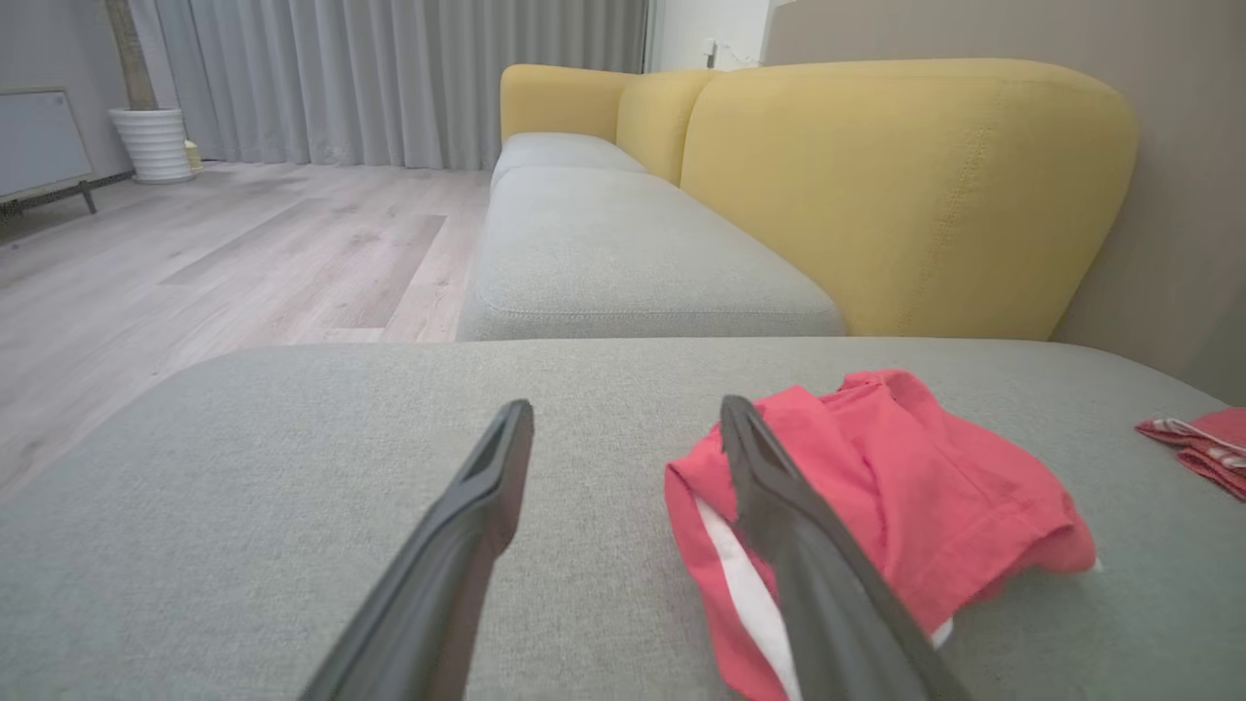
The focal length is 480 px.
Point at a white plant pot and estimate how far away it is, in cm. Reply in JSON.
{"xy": [149, 128], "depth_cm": 236.5}
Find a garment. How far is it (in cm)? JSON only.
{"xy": [949, 502], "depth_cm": 18.8}
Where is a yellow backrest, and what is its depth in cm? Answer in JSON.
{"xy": [923, 176], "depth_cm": 62.1}
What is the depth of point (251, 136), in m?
3.120
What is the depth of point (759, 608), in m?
0.177
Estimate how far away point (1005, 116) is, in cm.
55.3
